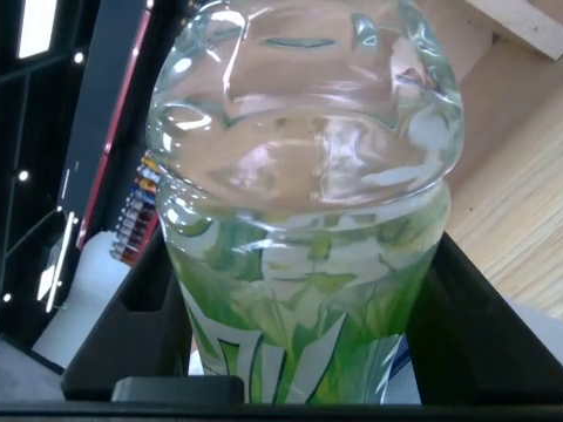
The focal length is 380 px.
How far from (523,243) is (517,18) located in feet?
0.513

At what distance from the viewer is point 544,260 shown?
0.761 feet

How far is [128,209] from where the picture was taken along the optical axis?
2123 millimetres

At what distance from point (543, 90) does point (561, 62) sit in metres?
0.022

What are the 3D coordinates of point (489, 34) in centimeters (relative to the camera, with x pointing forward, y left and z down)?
(36.7, -19.8, -16.9)

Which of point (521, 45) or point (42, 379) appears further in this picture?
point (42, 379)

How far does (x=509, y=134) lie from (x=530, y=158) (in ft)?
0.126

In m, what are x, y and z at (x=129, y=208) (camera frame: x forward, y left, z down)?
(2.120, 0.879, -0.017)

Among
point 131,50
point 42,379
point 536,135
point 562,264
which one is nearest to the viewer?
point 562,264

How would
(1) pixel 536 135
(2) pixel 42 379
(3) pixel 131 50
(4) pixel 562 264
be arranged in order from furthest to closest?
(3) pixel 131 50, (2) pixel 42 379, (1) pixel 536 135, (4) pixel 562 264

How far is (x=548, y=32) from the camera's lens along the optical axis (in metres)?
0.271

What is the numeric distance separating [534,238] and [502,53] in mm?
209

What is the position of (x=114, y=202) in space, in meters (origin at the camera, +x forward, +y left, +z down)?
(2.115, 0.966, -0.050)

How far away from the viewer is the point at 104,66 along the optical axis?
180.5cm

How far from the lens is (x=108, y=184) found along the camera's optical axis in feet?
6.714

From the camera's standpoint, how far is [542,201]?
0.254 meters

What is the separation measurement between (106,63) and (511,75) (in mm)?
1909

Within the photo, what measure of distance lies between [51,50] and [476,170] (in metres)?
3.794

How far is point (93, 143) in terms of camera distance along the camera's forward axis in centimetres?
196.9

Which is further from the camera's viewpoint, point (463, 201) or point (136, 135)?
point (136, 135)

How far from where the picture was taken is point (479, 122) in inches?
13.84

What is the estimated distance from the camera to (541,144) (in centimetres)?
27.6
